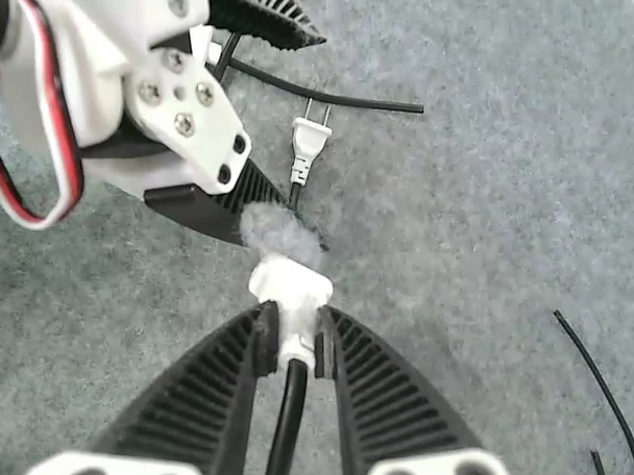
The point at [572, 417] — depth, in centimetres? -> 31.7 cm
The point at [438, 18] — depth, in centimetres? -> 32.8 cm
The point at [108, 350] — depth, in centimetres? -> 25.7 cm
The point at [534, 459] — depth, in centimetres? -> 30.7 cm
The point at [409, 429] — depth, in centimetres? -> 8.7 cm
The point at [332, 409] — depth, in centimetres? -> 28.0 cm
